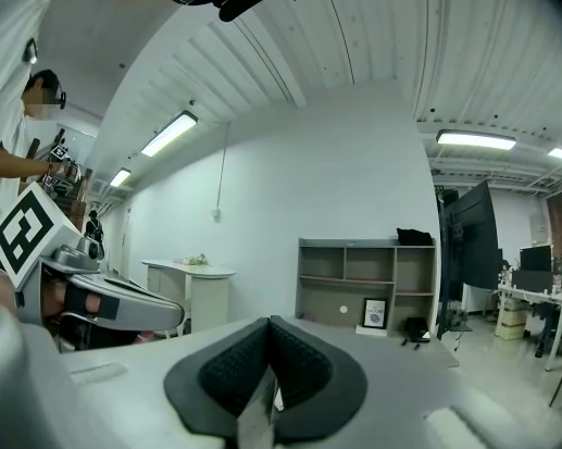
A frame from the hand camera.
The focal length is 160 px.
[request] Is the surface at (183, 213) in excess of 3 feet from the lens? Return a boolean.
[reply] true
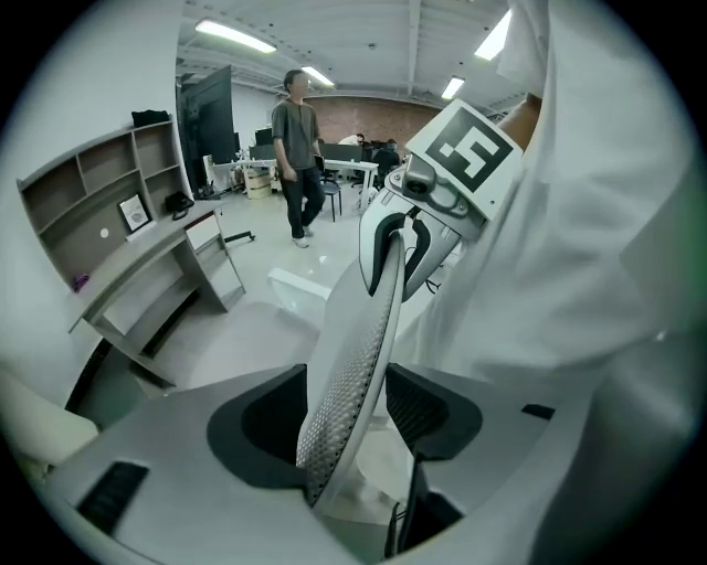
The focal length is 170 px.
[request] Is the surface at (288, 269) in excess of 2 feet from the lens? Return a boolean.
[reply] true
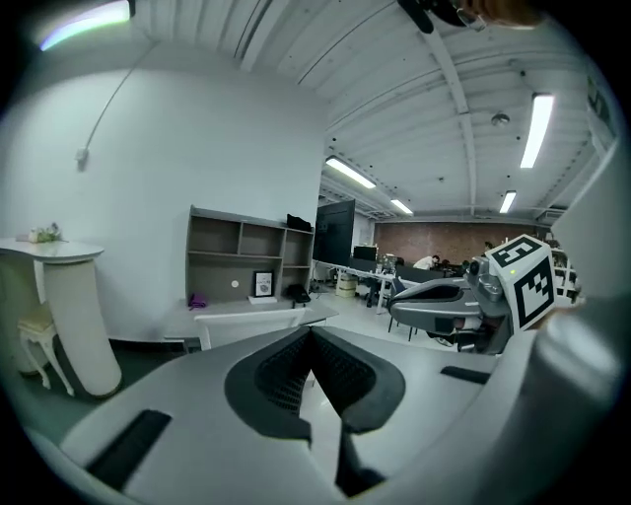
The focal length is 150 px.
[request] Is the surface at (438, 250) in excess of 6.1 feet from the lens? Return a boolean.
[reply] true
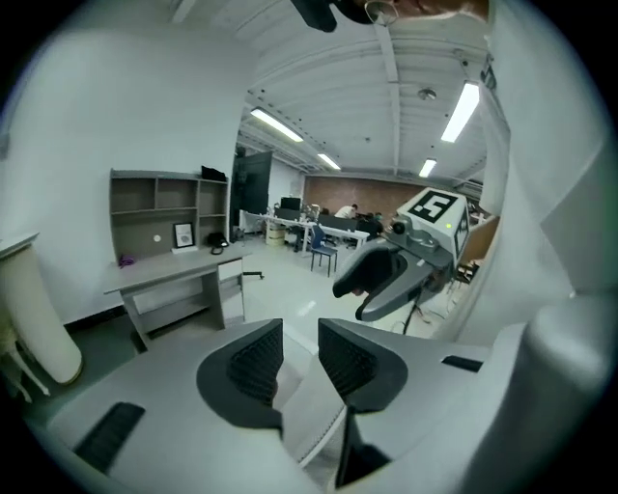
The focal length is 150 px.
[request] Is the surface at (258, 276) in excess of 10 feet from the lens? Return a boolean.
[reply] false
